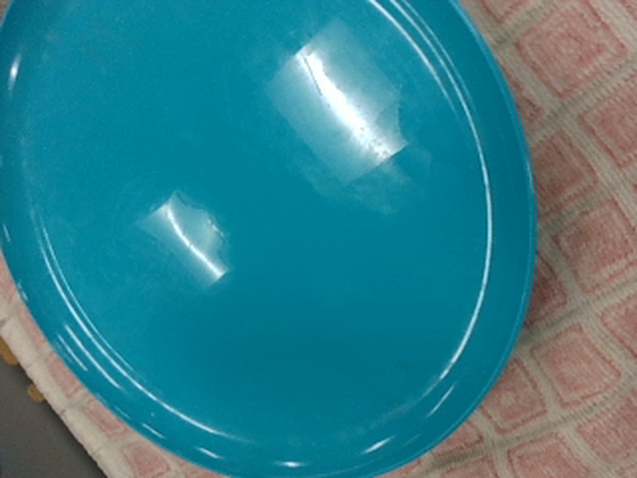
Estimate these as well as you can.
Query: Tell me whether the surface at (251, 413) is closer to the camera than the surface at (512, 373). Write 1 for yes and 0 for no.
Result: 0
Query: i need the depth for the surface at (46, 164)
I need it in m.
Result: Approximately 0.201 metres
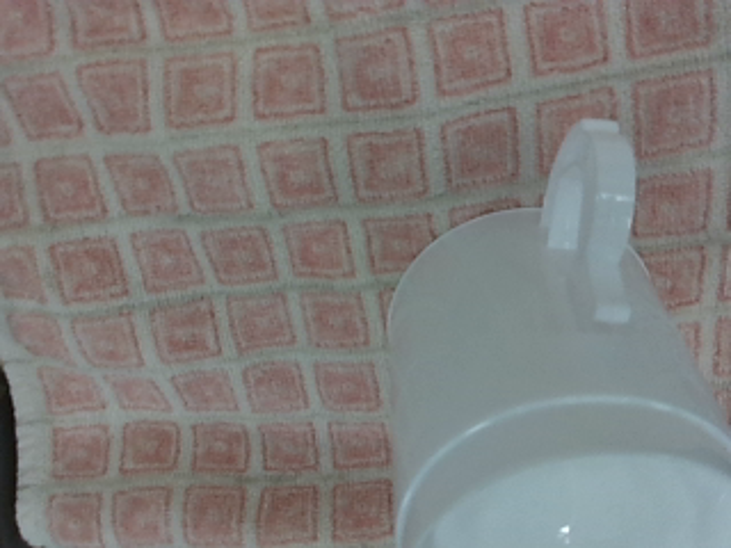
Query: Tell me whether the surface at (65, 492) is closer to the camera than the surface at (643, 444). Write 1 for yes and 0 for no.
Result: 0
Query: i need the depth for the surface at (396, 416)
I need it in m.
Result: Approximately 0.149 metres
